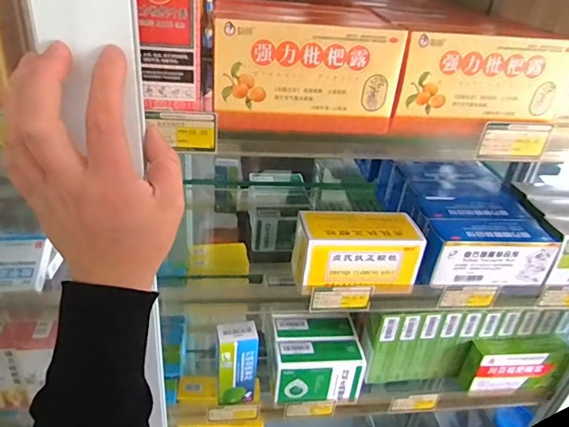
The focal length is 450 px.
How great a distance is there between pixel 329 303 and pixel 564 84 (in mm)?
329

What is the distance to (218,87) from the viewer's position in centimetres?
37.8

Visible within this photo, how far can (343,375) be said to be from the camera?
607 mm

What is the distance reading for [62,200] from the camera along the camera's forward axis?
10.51 inches

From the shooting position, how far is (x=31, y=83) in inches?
9.53

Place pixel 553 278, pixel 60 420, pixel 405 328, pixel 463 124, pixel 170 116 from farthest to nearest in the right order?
pixel 405 328 → pixel 553 278 → pixel 463 124 → pixel 170 116 → pixel 60 420

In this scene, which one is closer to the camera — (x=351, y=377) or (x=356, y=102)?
(x=356, y=102)

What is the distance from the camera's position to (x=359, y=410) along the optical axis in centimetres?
65.0

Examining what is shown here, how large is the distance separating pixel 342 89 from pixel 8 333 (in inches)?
18.92

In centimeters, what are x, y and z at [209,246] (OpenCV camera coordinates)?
(-18.5, 8.0, 109.4)

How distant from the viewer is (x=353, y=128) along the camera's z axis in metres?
0.42

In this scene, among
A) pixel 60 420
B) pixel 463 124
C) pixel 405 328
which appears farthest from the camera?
pixel 405 328

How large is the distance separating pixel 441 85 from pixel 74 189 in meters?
0.32

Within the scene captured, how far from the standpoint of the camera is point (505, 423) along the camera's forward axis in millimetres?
868

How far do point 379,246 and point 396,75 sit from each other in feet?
0.62

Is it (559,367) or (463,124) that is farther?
(559,367)

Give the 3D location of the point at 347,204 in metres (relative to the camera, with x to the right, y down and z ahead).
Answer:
(0.134, -0.020, 0.957)

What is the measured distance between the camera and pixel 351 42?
373 mm

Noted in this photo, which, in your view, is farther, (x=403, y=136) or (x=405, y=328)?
(x=405, y=328)

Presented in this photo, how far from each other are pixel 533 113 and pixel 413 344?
0.36 m

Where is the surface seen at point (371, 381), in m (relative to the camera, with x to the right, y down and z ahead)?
(0.129, 0.250, 0.669)

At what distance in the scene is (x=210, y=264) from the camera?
104.5 centimetres

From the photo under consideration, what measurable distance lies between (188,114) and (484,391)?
59.1 centimetres
